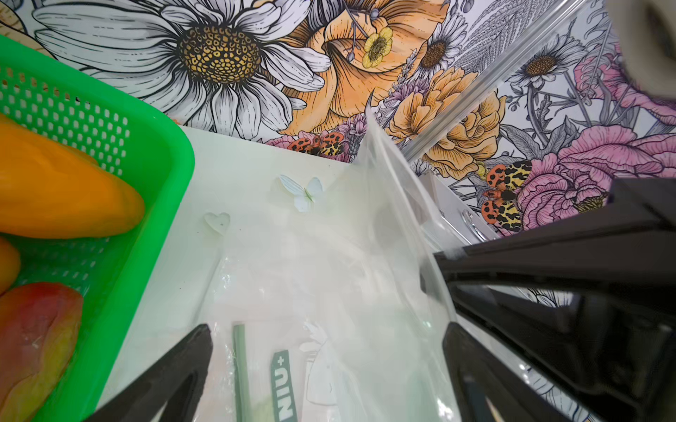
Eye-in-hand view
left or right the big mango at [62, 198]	left
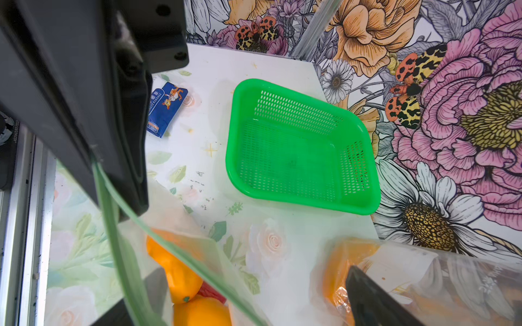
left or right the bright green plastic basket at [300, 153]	right
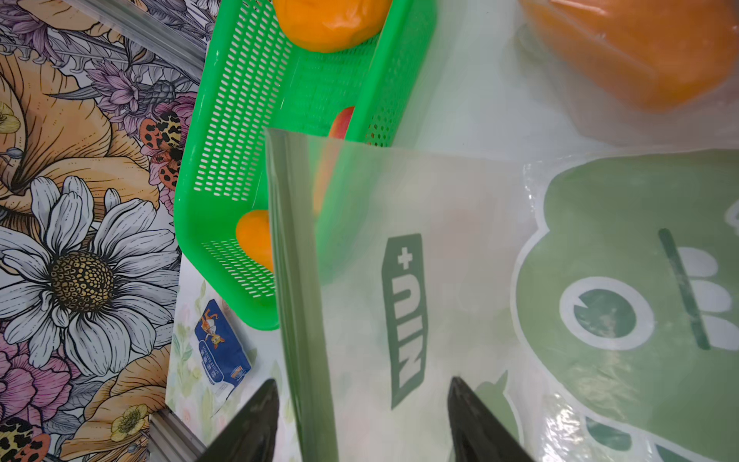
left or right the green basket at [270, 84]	left
